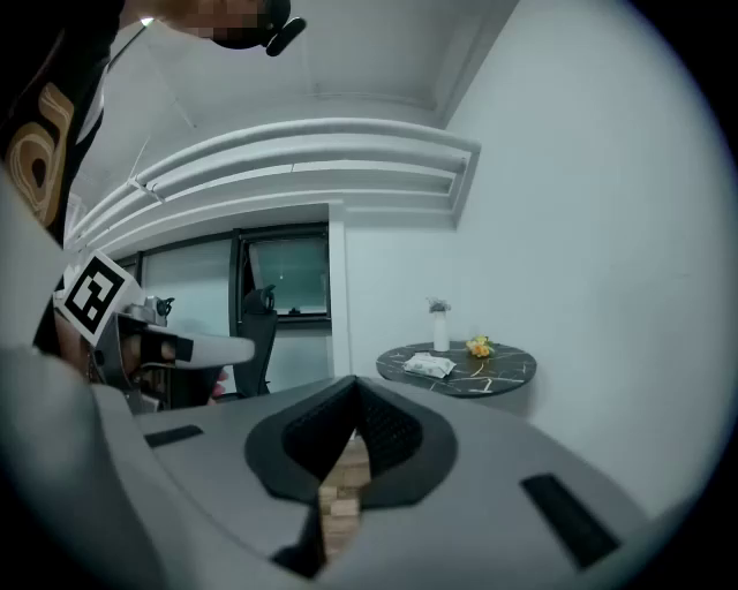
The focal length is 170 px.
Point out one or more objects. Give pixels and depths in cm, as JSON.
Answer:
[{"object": "white bottle", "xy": [439, 328], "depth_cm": 97.9}]

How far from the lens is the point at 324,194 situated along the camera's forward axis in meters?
1.22

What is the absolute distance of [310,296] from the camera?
1.66 metres

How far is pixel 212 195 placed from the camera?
3.579ft

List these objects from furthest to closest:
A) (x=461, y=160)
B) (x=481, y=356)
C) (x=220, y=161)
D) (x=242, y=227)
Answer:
(x=242, y=227) > (x=461, y=160) > (x=220, y=161) > (x=481, y=356)

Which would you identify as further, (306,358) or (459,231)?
(306,358)

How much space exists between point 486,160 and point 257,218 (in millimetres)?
1774

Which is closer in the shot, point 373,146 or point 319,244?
point 373,146

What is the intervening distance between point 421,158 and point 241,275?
1765 mm

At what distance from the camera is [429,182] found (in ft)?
4.35

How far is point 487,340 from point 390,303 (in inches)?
26.33

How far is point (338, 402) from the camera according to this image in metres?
0.09

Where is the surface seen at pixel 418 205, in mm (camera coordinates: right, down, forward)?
(479, -759, 1344)

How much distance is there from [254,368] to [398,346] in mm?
934

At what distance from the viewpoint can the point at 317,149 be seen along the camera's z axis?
36.19 inches

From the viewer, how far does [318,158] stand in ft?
3.24

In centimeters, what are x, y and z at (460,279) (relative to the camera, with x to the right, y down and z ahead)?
(81.2, -12.6, 130.9)

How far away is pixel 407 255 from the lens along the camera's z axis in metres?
1.29
